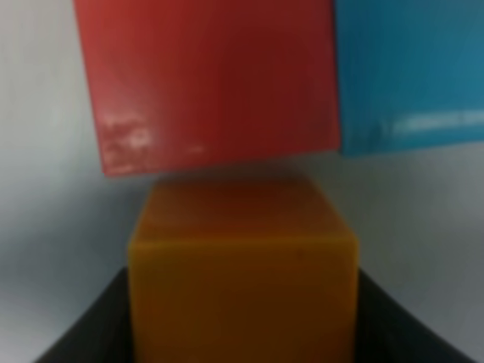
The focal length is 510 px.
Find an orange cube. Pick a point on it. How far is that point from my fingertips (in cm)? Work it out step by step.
Where the fingertips would meet: pixel (230, 293), depth: about 12.0 cm
Orange cube: pixel (242, 275), depth: about 9.4 cm
Ahead = object depth - fingertip depth = 9.4 - 12.0 = -2.6 cm
Right of the fingertips: about 0.1 cm
Down from the fingertips: about -1.0 cm
Total distance = sqrt(ahead^2 + right^2 + down^2) = sqrt((-2.6)^2 + 0.1^2 + (-1.0)^2) = 2.8 cm
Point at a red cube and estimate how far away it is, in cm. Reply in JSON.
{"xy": [208, 61], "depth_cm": 9.3}
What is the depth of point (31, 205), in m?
0.127
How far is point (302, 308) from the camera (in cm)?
9.6
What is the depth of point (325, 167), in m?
0.124
